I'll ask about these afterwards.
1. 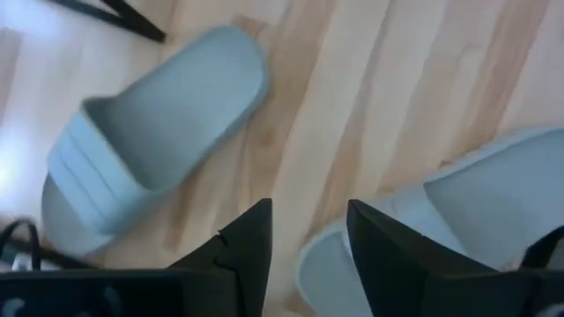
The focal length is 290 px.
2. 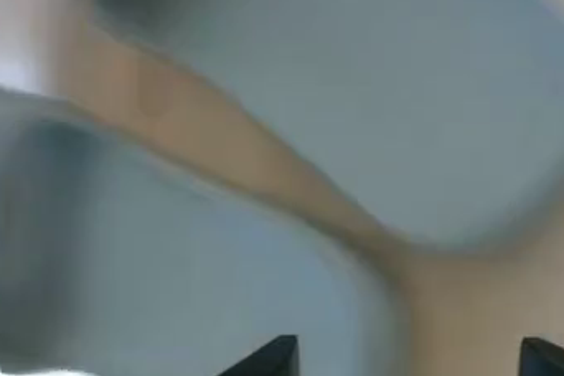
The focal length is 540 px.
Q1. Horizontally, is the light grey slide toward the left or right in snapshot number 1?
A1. left

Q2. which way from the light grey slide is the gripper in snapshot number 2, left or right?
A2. right

